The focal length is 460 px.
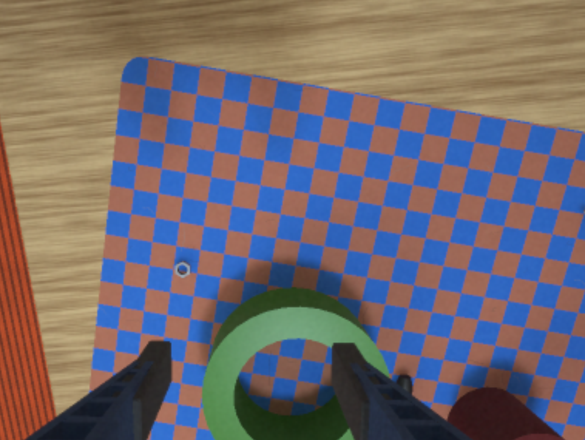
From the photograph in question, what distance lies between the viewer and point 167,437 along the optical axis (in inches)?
12.41

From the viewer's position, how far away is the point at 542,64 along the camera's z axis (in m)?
0.312

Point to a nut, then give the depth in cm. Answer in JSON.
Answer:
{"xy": [187, 266], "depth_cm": 30.0}

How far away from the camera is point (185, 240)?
11.97 inches

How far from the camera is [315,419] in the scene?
0.310 m

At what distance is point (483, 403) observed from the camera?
310mm

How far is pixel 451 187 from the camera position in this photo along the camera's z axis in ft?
1.031
